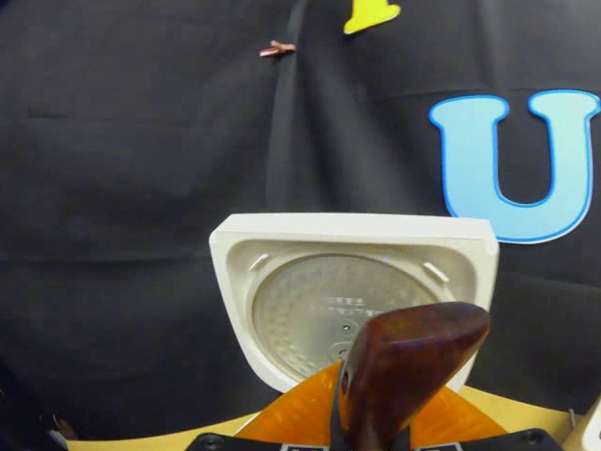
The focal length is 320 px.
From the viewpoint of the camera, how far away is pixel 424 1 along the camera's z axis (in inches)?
18.45

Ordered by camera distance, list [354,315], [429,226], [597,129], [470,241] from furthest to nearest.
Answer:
1. [597,129]
2. [354,315]
3. [429,226]
4. [470,241]

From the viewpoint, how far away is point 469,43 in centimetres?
44.4

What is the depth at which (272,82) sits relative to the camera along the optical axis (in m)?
0.923

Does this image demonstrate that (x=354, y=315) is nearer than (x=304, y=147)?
Yes

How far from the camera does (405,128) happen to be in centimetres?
56.7

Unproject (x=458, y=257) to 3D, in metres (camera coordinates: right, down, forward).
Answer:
(0.110, 0.026, 0.195)

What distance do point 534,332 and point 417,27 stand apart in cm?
74.9

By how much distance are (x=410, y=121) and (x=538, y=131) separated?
254 mm

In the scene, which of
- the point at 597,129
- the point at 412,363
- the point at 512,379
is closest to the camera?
the point at 412,363

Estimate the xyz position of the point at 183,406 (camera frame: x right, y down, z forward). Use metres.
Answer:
(-0.456, 0.700, 0.854)

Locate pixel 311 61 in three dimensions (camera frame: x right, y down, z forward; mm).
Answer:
(5, -533, 774)

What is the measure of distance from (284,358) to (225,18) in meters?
1.100

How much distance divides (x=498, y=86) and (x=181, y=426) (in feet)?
4.784

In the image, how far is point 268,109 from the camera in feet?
3.040

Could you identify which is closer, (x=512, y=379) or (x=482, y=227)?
(x=482, y=227)

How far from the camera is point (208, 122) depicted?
856 millimetres

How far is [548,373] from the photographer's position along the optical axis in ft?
1.245

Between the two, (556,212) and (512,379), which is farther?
(512,379)

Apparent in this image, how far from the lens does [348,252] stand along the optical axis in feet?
0.721

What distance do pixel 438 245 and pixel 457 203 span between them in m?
0.392

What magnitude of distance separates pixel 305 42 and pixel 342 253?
2.810ft

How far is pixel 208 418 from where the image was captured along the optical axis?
35.28 inches
